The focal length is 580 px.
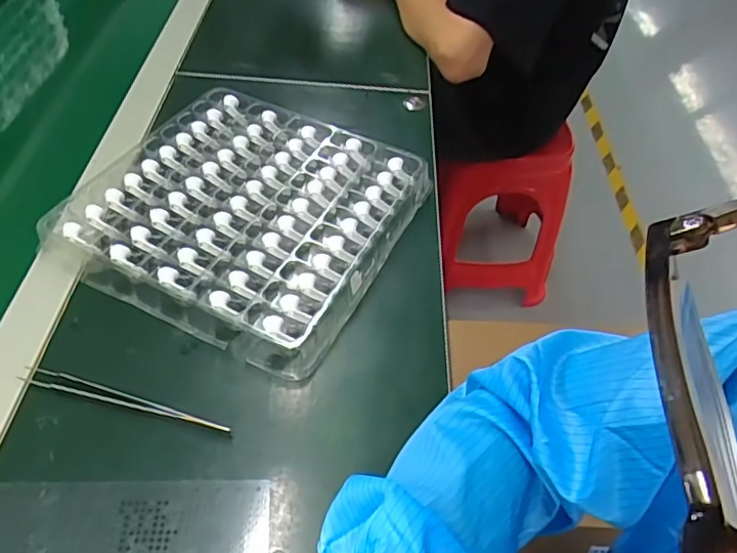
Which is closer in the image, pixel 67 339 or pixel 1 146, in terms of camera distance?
pixel 67 339

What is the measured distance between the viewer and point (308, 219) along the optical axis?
51.0 centimetres

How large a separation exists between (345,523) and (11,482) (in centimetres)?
21.4

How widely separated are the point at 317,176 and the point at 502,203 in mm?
1106

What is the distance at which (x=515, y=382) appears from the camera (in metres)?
0.347

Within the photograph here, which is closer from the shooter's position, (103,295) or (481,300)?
(103,295)

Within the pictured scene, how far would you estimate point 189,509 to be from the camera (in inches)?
14.14

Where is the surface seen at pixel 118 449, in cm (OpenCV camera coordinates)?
(-16.4, 11.3, 38.0)

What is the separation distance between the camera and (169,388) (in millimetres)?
404

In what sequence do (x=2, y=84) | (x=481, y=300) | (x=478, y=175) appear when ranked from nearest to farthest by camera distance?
(x=2, y=84) → (x=478, y=175) → (x=481, y=300)

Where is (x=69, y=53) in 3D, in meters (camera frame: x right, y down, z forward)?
(-0.494, -0.367, 0.952)

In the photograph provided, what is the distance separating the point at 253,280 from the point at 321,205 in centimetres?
10.6

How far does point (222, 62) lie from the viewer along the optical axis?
27.98 inches

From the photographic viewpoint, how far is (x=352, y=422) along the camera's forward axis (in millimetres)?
400

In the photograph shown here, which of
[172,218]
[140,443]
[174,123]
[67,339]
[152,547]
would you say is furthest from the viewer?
[174,123]

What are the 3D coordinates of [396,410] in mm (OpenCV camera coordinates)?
(20, 95, 409)

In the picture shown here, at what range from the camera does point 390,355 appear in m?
0.441

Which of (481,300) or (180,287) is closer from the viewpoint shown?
(180,287)

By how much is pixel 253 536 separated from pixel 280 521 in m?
0.018

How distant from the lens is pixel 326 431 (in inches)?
15.52

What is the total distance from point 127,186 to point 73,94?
57.4cm

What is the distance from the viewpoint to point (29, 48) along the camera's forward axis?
859mm

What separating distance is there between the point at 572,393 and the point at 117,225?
39.0cm
